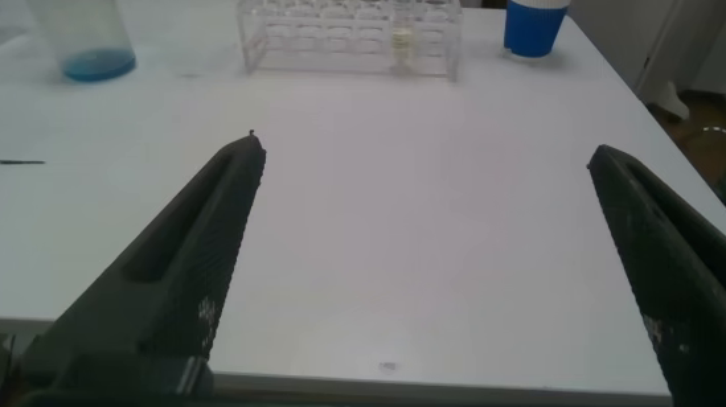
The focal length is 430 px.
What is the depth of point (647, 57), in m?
1.506
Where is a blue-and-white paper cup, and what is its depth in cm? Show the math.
Location: (540, 1)
Opposite edges: (506, 4), (561, 23)
Size in the image = √((561 − 506)² + (23 − 4)²) = 58 px
Real size ≈ 6.7 cm
Distance from the camera = focal length × real size ÷ size in the image = 430 × 6.7 ÷ 58 = 49.7 cm
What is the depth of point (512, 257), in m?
0.292
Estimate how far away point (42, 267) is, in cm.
27.3
